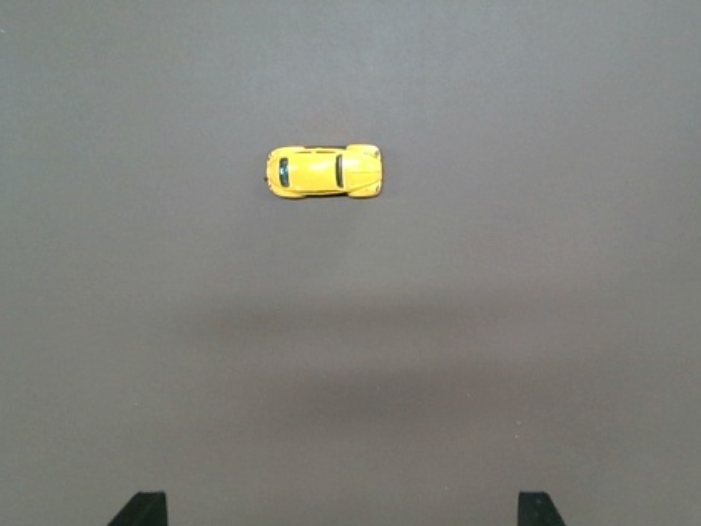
Q1. how far apart the point at [600, 235] and the point at [43, 20]
I need it in centimeters.
A1. Estimated: 55.1 centimeters.

Q2. How far from the point at [551, 333] is the point at [683, 335], in centimeters?
A2. That's roughly 13.2 centimeters.

Q3. how far between the point at [194, 223] and the point at [240, 312]
I need it in centimeters.
A3. Straight line: 9.7 centimeters.

Q4. Along the viewing direction, how far away is the point at [683, 335], in centimeters?
A4. It's roughly 57.1 centimeters from the lens.

Q5. What's the distance from my viewpoint to the point at [194, 223], in centimeters?
A5. Depth: 57.9 centimeters.

Q6. For this image, determine the depth of the point at [269, 318]. I need it in centimeters.
A6. 59.2 centimeters.

Q7. Could you estimate how far the point at [43, 20] is from the camera, in centimeters?
A7. Close to 55.3 centimeters.

